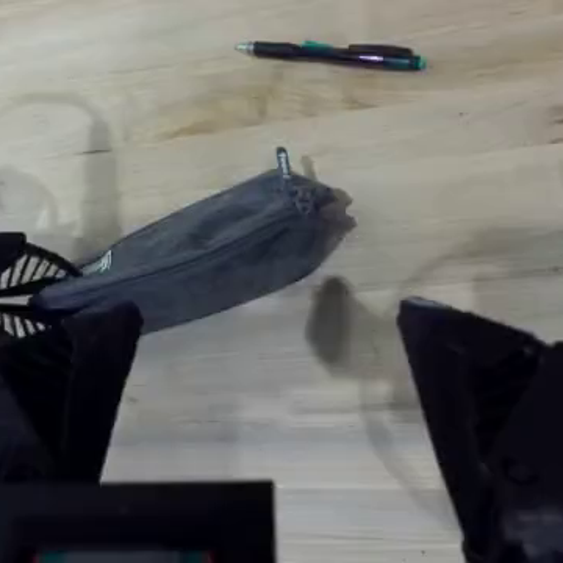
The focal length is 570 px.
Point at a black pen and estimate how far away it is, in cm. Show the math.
Position in the image: (388, 57)
Opposite edges: (236, 49), (422, 59)
Apparent size = √((422 - 236)² + (59 - 49)²) = 186 px
Physical size ≈ 14.4 cm
Distance = focal length × physical size / apparent size = 570 × 14.4 / 186 = 44.1 cm
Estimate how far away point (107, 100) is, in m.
0.48
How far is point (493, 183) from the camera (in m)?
0.40
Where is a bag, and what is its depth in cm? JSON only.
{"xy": [252, 236], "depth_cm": 36.2}
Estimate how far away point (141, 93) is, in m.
0.48
